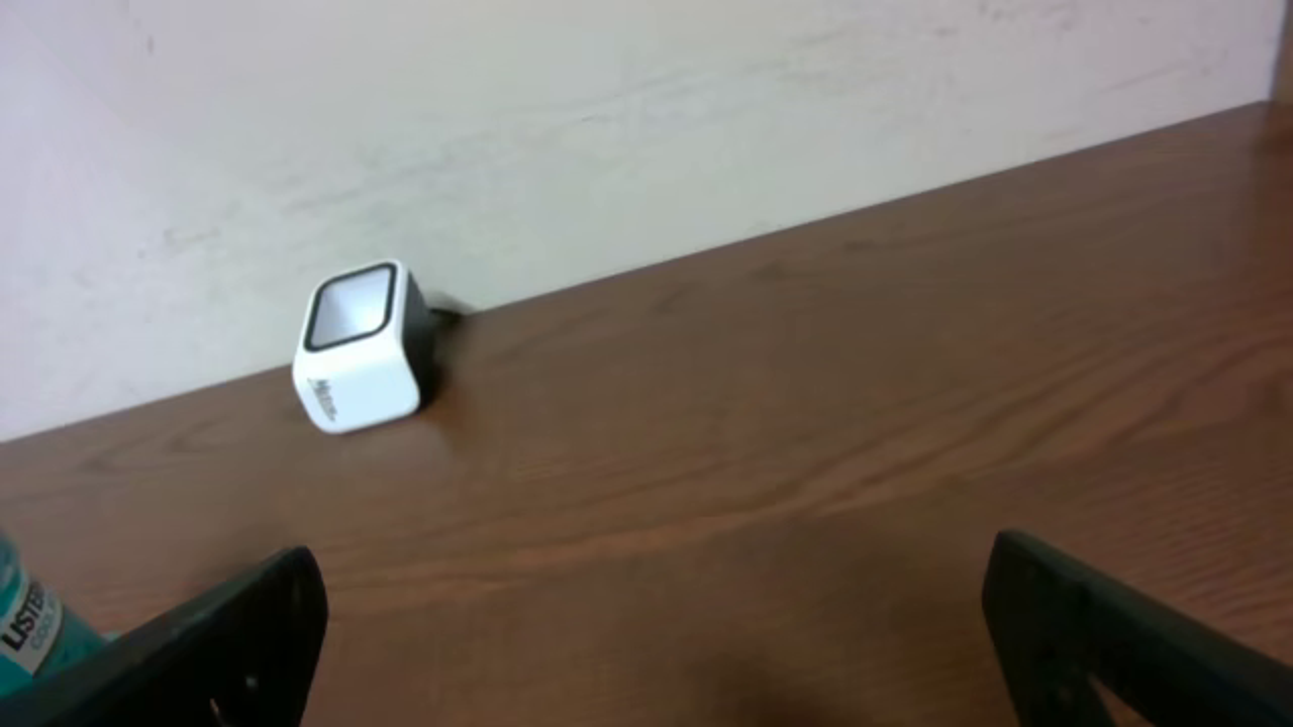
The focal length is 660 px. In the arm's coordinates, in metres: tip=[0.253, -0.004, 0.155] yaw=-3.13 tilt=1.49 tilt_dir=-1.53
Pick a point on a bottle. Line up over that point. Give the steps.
Bottle: at (47, 637)
Spot straight below the gripper: below the picture
Gap right in the picture ≈ -0.288 m
Gap up in the picture ≈ 0.114 m
Picture right, in the arm's axes = (cos(yaw), sin(yaw)) = (cos(-3.13), sin(-3.13)) = (-1.000, -0.012)
Picture up, in the arm's axes = (-sin(yaw), cos(yaw)) = (0.012, -1.000)
Move = gap right * picture right + gap up * picture up = -0.288 * (-1.000, -0.012) + 0.114 * (0.012, -1.000) = (0.289, -0.111) m
New position = tip + move = (0.253, -0.004) + (0.289, -0.111) = (0.542, -0.115) m
Distance to move = sqrt(0.289^2 + (-0.111)^2) = 0.310 m
Lined up to begin with (within 0.02 m)? 0.310 >= 0.02, so no
